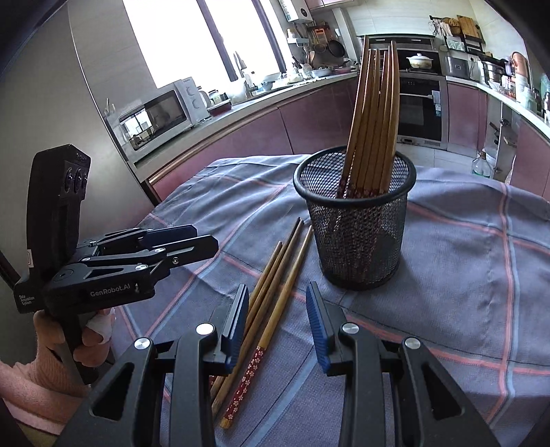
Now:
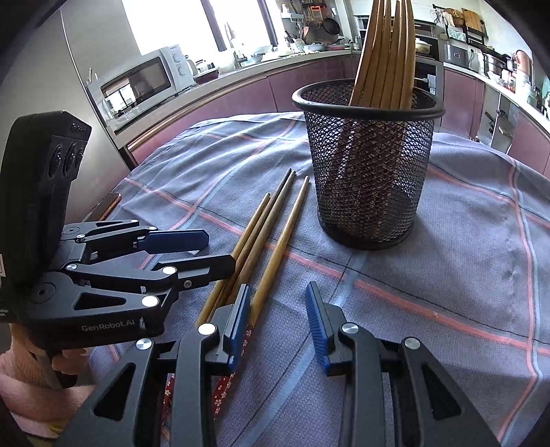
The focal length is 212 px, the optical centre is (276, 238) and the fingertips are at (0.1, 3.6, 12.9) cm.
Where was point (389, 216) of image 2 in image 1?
[373, 263]
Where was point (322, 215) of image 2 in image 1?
[322, 263]
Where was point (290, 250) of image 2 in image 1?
[296, 291]
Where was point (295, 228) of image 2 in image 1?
[300, 272]
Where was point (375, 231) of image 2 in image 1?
[362, 277]
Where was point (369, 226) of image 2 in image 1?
[357, 273]
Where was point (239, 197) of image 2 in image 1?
[256, 244]
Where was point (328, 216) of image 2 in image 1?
[326, 263]
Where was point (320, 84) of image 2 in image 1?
[318, 155]
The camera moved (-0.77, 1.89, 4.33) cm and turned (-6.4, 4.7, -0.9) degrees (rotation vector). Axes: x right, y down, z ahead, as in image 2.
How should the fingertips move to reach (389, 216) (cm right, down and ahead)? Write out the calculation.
Match in image 1: (373, 263)
Lens distortion: too large to triangulate
Depth: about 11.3 cm
Right of the camera: about 6.7 cm
Down from the camera: about -1.3 cm
Offset = (right, down, depth) - fingertips = (6.7, -1.3, 11.3) - (0.1, 3.6, 12.9) = (6.6, -4.9, -1.6) cm
Between the fingers? no
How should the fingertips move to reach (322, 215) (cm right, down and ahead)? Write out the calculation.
Match in image 1: (322, 263)
Lens distortion: small
Corrected for the turn = (322, 263) rotated by (6.4, -4.7, 0.9) degrees = (304, 240)
Disparity in y = 240 - 215 = 25 px
Pixels from centre = 240 - 238 = 2 px
Depth = (focal length * move down - pixels from centre * move ahead) / disparity = (212 * 1.89 - 2 * 4.33) / 25 = (400.68 - 8.66) / 25 = 392.02 / 25 = 15.7 cm
Right of the camera = (x - centre x) * depth / focal length = (322 - 276) * 15.7 / 212 = 3.4 cm
Down from the camera = (y - centre y) * depth / focal length = (215 - 238) * 15.7 / 212 = -1.7 cm
Offset = (right, down, depth) - fingertips = (3.4, -1.7, 15.7) - (0.1, 3.6, 12.9) = (3.3, -5.3, 2.8) cm
Between the fingers? no
